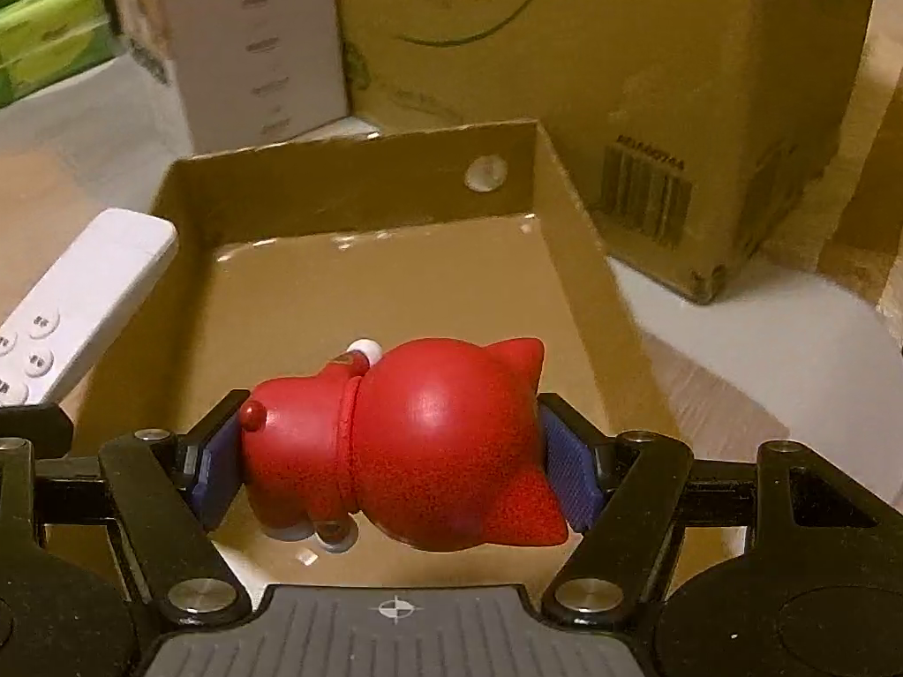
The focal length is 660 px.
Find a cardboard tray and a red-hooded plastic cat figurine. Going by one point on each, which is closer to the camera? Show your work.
Cardboard tray: at (310, 247), depth ≈ 39.3 cm
Red-hooded plastic cat figurine: at (423, 439), depth ≈ 10.6 cm
Depths: 10.6 < 39.3
Closer to the camera: red-hooded plastic cat figurine
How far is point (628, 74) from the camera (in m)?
0.30
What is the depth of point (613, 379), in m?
0.27
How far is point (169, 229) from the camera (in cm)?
20.9
